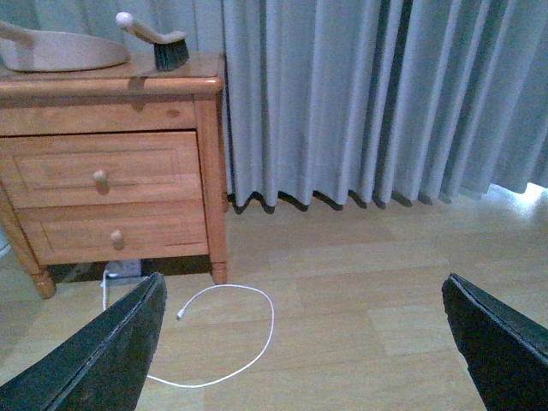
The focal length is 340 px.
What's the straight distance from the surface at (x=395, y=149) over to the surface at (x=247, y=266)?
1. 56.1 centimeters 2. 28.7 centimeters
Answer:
1.
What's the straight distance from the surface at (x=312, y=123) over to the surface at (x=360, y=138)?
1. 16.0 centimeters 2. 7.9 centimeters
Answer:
1.
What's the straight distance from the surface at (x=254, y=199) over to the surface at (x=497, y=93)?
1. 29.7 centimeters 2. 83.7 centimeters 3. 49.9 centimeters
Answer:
2.
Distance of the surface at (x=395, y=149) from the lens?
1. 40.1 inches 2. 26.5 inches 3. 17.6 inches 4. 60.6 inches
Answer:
1.
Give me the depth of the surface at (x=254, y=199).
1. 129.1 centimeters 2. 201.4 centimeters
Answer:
1.
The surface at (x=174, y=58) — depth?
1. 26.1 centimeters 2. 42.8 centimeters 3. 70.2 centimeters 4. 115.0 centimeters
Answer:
3.
